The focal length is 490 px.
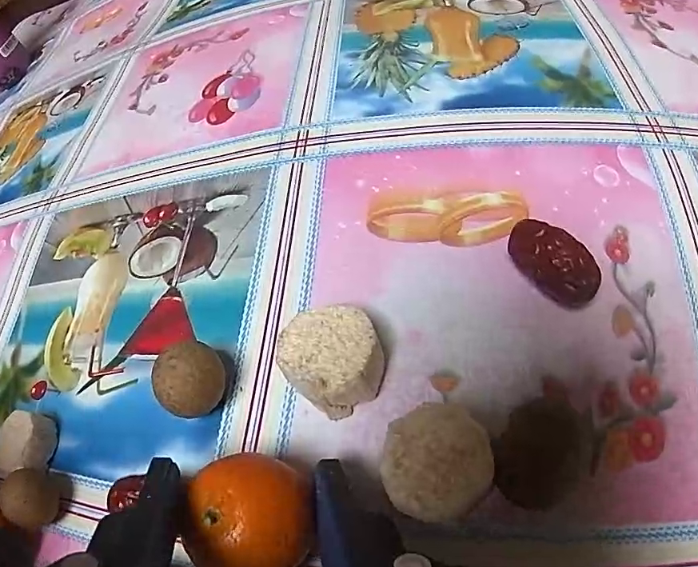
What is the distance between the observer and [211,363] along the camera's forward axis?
0.434ft

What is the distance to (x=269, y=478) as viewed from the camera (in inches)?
4.06

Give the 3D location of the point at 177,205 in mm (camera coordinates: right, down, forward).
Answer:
(-69, -33, 192)

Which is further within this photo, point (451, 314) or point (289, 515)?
point (451, 314)

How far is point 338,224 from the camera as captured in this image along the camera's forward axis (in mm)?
165

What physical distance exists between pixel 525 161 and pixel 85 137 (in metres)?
0.236

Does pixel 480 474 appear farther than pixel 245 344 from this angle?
No

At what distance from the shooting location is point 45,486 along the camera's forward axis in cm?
12.5

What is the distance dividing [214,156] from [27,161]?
16.1cm

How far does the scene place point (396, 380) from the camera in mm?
133

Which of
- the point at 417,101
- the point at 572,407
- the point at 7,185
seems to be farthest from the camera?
the point at 7,185

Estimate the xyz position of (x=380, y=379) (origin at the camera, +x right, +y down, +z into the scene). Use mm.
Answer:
(9, 25, 131)

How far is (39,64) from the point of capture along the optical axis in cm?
37.5

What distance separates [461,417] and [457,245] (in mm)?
65

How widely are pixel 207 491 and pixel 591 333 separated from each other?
109mm

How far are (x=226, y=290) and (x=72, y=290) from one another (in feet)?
0.256

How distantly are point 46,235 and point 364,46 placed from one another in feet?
0.596

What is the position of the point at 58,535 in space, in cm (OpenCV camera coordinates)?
(-9.4, 8.3, 12.6)

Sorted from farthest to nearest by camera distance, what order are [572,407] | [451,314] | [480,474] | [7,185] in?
[7,185] → [451,314] → [572,407] → [480,474]

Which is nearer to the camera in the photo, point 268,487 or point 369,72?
point 268,487

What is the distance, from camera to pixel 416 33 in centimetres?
21.9

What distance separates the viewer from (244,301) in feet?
0.520

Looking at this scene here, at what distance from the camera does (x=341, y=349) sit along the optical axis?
12.5 cm
